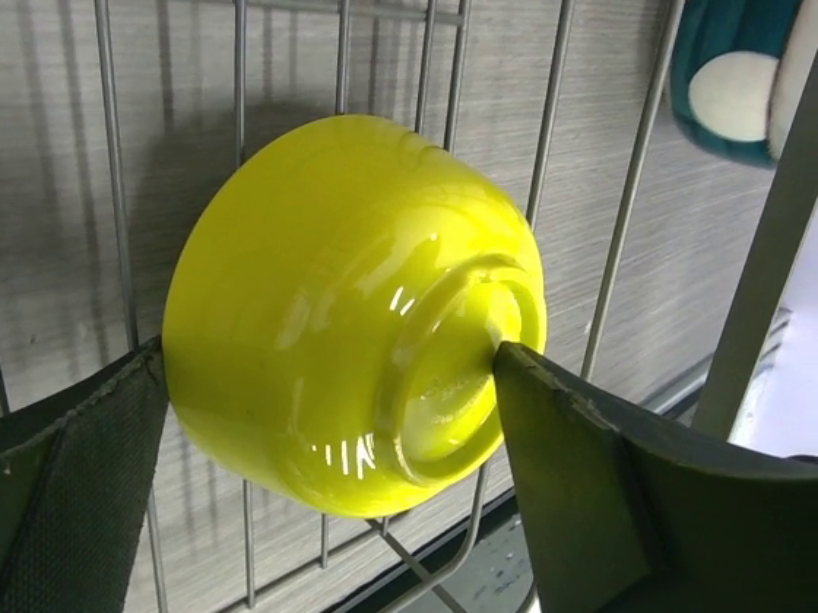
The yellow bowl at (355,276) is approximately 8.2 cm in width.
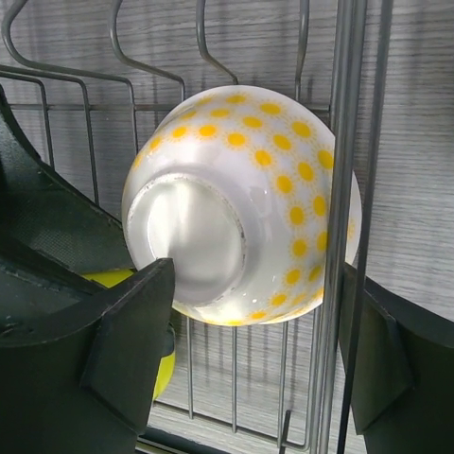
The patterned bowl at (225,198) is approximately 8.7 cm in width.
